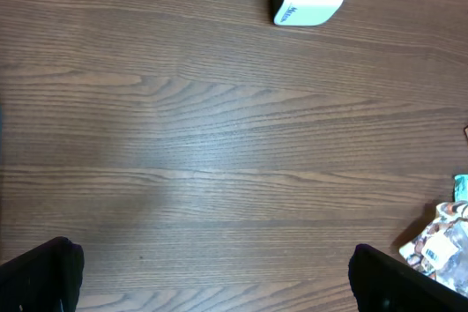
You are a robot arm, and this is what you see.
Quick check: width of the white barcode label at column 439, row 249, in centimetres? I'd put it at 4.7 centimetres.
